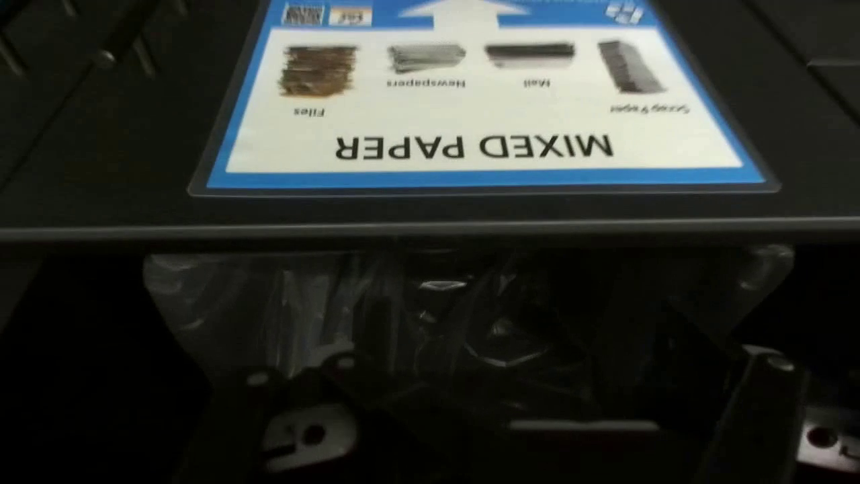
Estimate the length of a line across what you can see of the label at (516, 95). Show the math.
Physical size ≈ 28.3 cm
Edge pixels: (238, 95), (709, 95)
Apparent size = 709 - 238 = 471 px
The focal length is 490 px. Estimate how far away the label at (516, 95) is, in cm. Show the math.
Depth = focal length * physical size / apparent size = 490 * 28.3 / 471 = 29.4 cm
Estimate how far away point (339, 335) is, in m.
0.580
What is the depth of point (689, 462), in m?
0.086
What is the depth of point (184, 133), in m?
0.267
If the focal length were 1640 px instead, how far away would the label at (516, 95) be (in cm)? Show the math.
Depth = focal length * physical size / apparent size = 1640 * 28.3 / 471 = 98.5 cm
